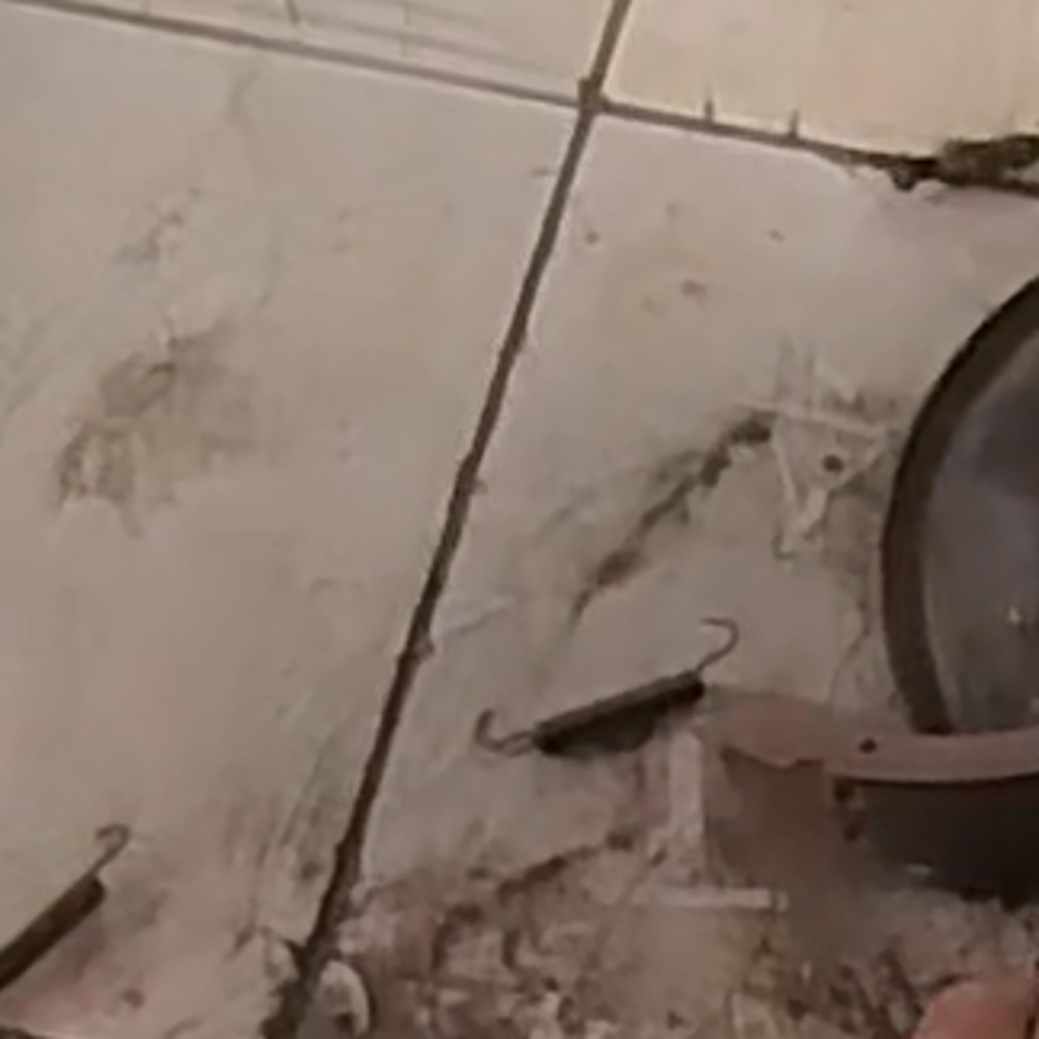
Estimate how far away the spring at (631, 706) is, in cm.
78.2
